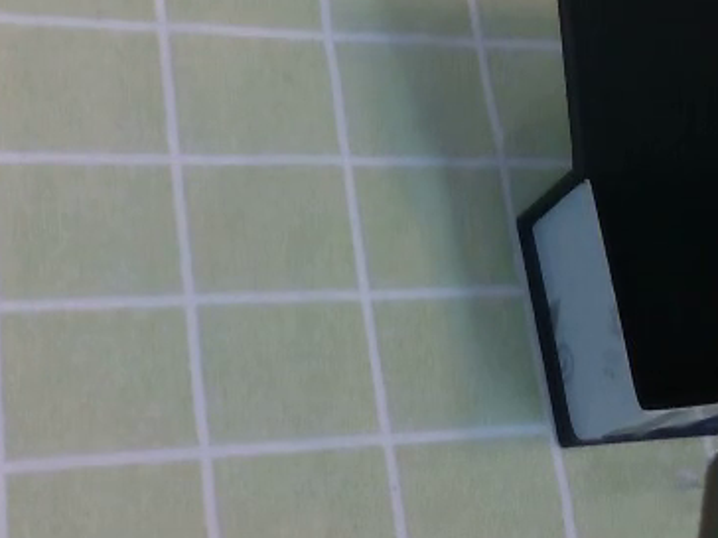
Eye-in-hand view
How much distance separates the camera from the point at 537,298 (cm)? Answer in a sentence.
The distance between the camera and the point at 537,298 comes out to 33.6 cm.
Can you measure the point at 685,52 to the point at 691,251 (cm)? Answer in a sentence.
The distance from the point at 685,52 to the point at 691,251 is 5.7 cm.
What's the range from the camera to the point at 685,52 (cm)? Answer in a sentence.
In camera coordinates, the point at 685,52 has a depth of 32.6 cm.
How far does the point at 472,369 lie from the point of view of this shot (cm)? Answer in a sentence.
In camera coordinates, the point at 472,369 has a depth of 32.4 cm.
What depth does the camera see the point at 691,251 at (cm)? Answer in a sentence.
The point at 691,251 has a depth from the camera of 31.0 cm.
